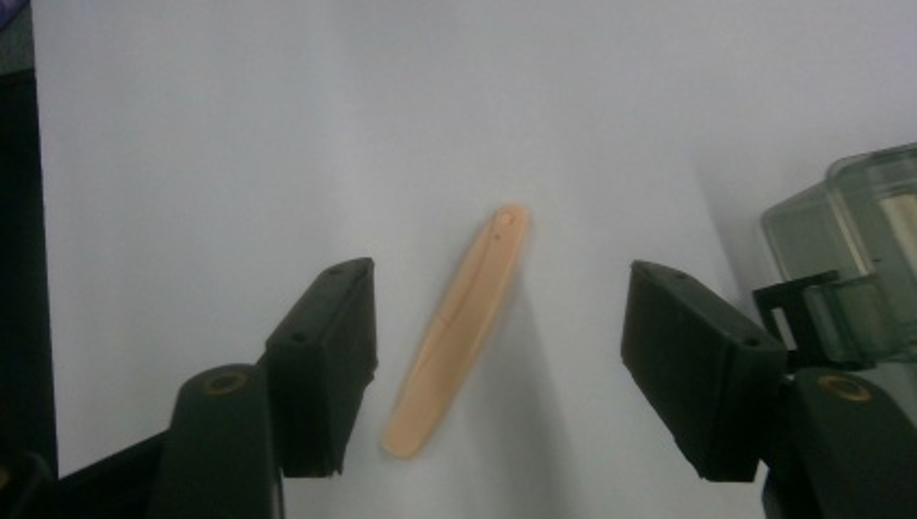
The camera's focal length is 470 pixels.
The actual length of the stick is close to 3 inches.
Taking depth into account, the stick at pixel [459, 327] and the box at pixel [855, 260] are 4 inches apart.
